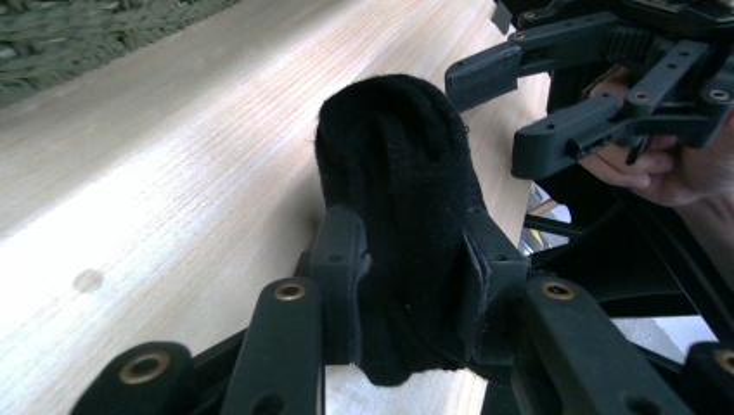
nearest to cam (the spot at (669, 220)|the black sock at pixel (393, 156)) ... the black sock at pixel (393, 156)
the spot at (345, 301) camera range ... 7.4 cm
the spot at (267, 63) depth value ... 16.3 cm
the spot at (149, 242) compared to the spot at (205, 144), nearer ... the spot at (149, 242)
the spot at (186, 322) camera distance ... 11.0 cm
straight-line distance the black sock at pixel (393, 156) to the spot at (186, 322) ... 7.9 cm
